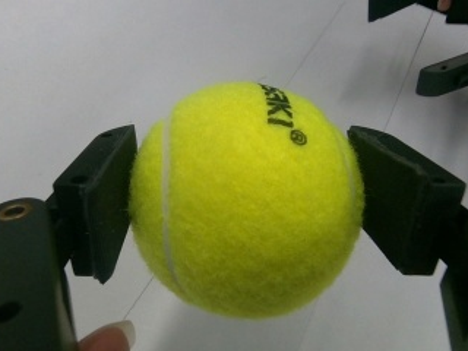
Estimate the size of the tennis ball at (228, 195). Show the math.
Real span ≈ 6.7 cm
Edges: (133, 172), (359, 228)
Span in the image = √((359 - 133)² + (228 - 172)²) = 233 px
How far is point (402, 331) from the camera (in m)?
0.19
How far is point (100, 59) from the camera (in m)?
0.27
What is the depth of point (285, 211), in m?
0.08
